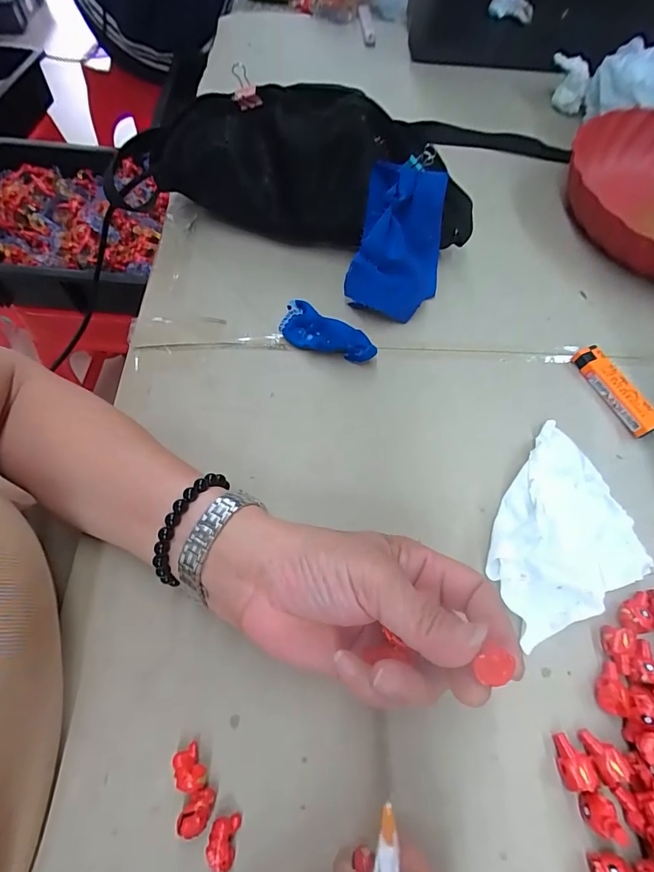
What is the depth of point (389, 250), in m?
0.333
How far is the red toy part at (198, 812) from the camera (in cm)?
21.0
